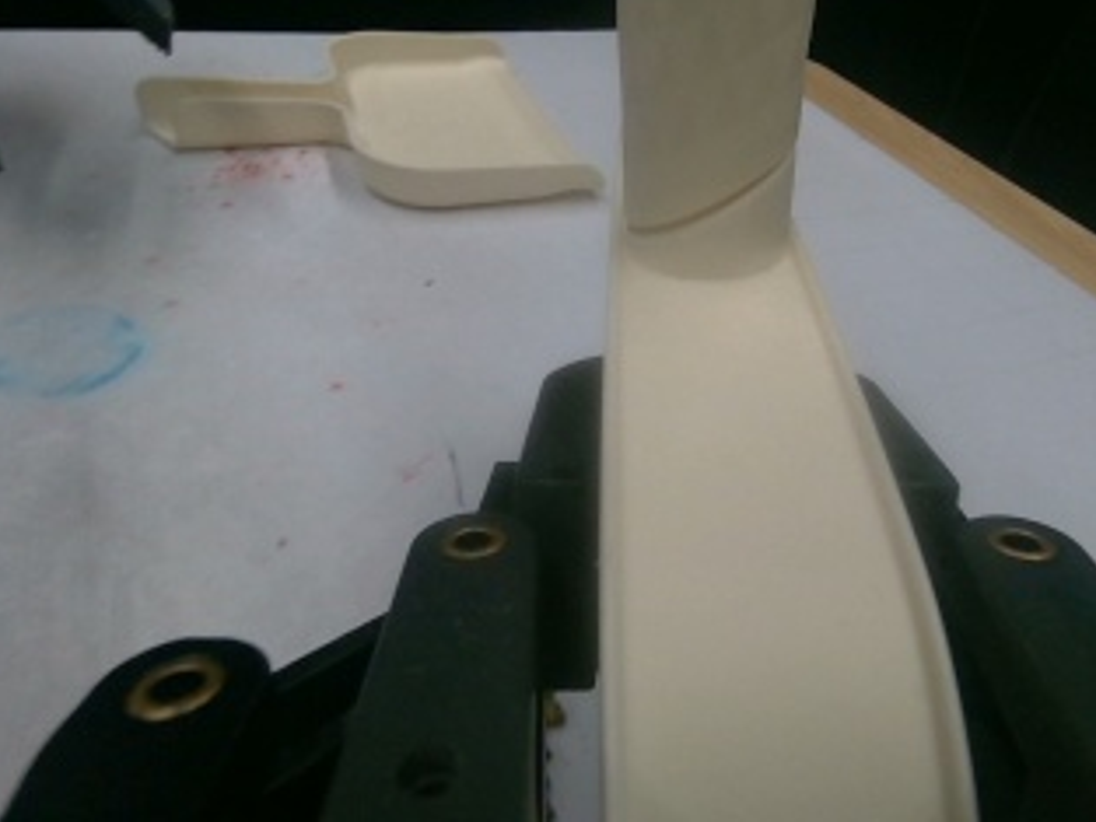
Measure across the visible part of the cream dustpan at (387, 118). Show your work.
Actual span ≈ 18.3 cm
Edge pixels: (145, 118), (544, 118)
Apparent span = 544 - 145 = 399 px
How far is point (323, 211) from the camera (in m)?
0.308
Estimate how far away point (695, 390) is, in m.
0.089
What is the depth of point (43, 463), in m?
0.197
